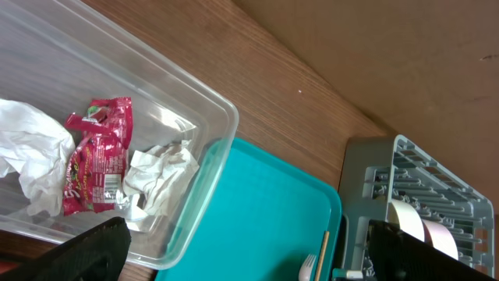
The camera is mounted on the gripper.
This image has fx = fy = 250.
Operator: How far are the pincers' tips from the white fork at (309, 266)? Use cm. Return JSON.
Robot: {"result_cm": 41.0}
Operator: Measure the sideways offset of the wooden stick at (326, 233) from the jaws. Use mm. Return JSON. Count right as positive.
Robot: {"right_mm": 144}
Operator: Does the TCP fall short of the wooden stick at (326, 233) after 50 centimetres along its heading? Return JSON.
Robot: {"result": false}
